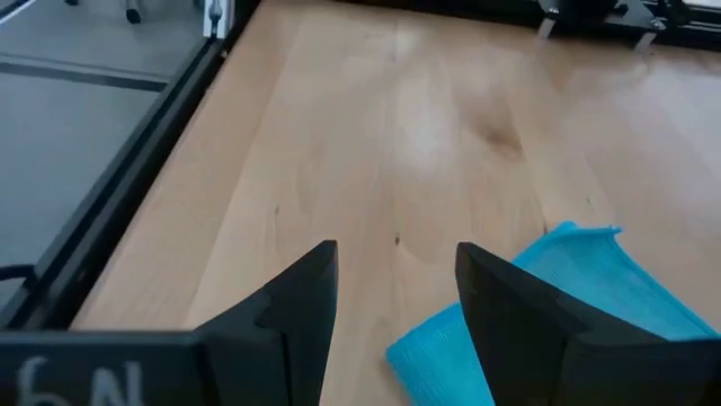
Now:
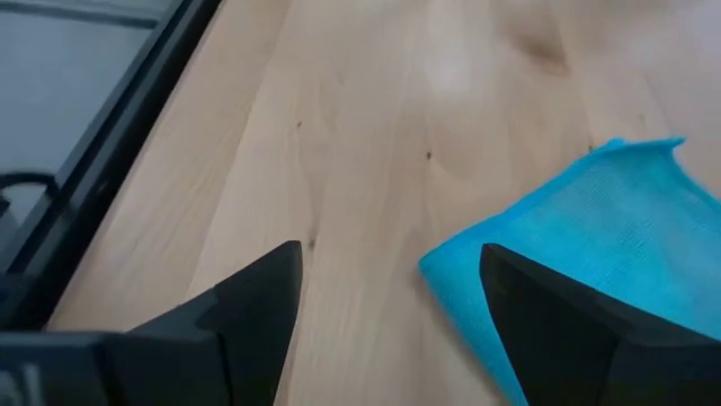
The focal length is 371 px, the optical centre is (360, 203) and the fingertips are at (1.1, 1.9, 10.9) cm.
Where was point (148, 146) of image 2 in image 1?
[130, 232]
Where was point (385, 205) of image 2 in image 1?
[356, 292]
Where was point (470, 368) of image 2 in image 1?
out of view
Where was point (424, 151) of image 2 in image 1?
[393, 236]
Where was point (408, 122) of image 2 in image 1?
[378, 204]
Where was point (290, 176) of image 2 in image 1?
[266, 263]
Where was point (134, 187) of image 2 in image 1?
[114, 276]
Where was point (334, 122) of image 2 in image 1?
[309, 205]
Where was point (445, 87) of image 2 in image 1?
[412, 169]
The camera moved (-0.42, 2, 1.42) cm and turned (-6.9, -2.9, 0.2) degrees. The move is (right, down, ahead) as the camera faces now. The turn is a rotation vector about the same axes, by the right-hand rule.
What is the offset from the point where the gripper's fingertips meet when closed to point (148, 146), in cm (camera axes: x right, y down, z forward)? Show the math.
Match in image 1: (130, 232)
Lens distortion: small
Without the rotation = (130, 232) rotated by (6.9, 2.9, -0.2) degrees = (156, 188)
Disparity in y = 188 − 146 = 42 px
Pixels from centre = 188 − 203 = -15 px
Depth = (focal length × move down − pixels from centre × move ahead) ÷ disparity = (371 × 2 − (-15) × 1.42) ÷ 42 = (742 − (-21.3)) ÷ 42 = 763.3 ÷ 42 = 18.2 cm
Right of the camera ≈ -10.6 cm
Down from the camera ≈ -2.9 cm
Offset = (right, down, depth) − fingertips = (-10.6, -2.9, 18.2) − (1.1, 1.9, 10.9) = (-11.7, -4.8, 7.3) cm
Between the fingers? no
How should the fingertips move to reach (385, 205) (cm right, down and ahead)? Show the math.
Match in image 1: (356, 292)
Lens distortion: small
Without the rotation = (356, 292) rotated by (6.9, 2.9, -0.2) degrees = (375, 246)
Disparity in y = 246 − 205 = 41 px
Pixels from centre = 246 − 203 = 43 px
Depth = (focal length × move down − pixels from centre × move ahead) ÷ disparity = (371 × 2 − 43 × 1.42) ÷ 41 = (742 − 61.06) ÷ 41 = 680.94 ÷ 41 = 16.6 cm
Right of the camera = (x − centre x) × depth ÷ focal length = (385 − 360) × 16.6 ÷ 371 = 1.1 cm
Down from the camera = (y − centre y) × depth ÷ focal length = (205 − 203) × 16.6 ÷ 371 = 0.1 cm
Offset = (right, down, depth) − fingertips = (1.1, 0.1, 16.6) − (1.1, 1.9, 10.9) = (0.0, -1.8, 5.7) cm
Between the fingers? no
